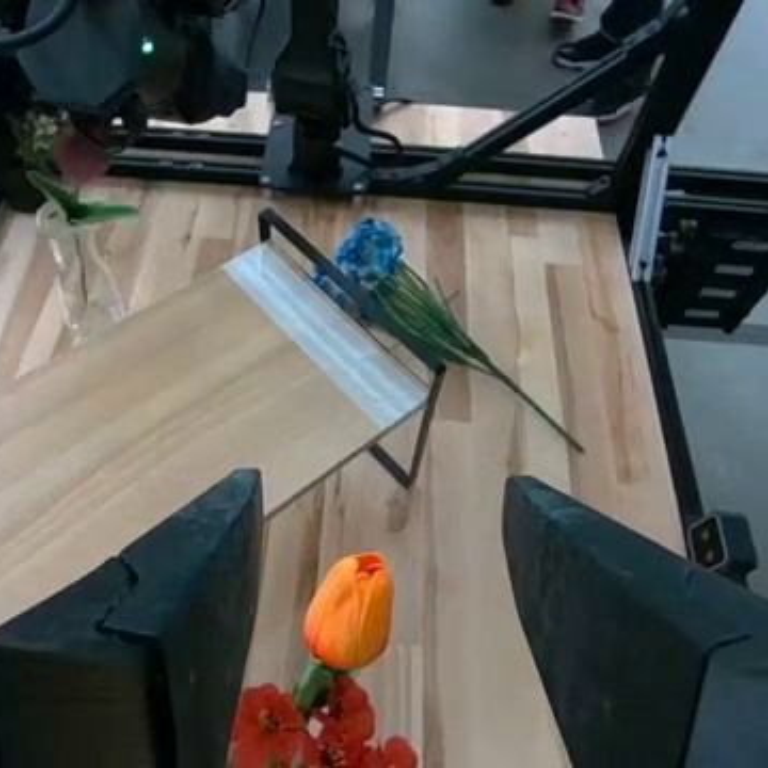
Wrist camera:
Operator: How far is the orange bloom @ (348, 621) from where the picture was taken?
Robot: Estimated at 25.7 cm.
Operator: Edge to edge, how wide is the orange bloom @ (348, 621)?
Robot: About 3.0 cm, judging by the image.
